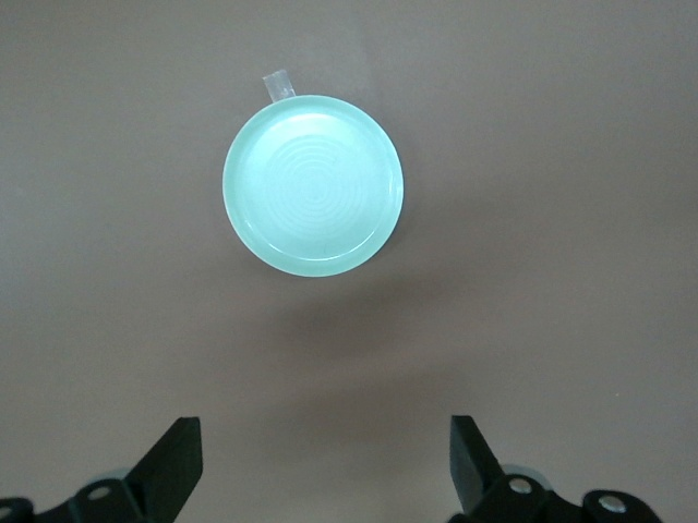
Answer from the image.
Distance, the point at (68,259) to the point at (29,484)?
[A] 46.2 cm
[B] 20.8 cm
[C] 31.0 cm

[C]

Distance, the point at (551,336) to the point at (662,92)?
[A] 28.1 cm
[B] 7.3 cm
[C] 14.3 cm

[A]

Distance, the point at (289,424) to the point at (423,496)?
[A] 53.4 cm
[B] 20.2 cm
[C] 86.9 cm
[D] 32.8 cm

[B]

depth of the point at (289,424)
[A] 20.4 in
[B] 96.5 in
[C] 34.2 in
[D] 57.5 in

[A]

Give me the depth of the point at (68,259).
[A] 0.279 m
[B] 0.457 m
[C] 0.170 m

[B]

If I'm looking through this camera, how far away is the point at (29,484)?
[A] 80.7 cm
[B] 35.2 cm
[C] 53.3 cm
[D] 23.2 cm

[C]

